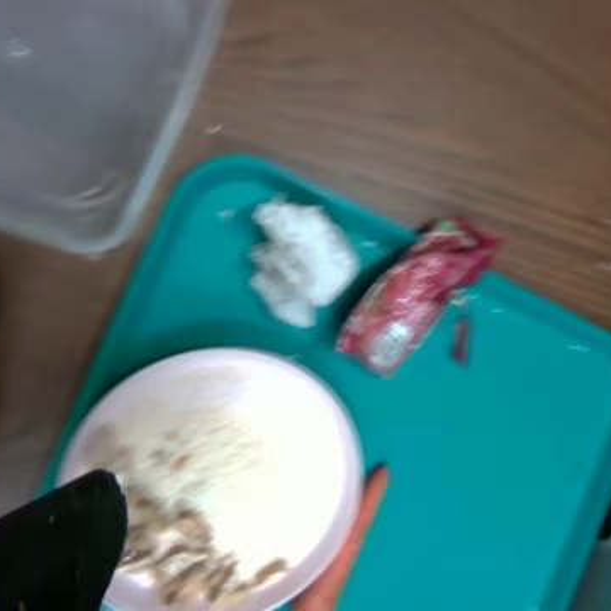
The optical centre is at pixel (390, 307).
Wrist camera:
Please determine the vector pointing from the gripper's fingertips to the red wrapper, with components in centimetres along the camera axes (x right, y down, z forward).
0.4, -2.5, 28.8

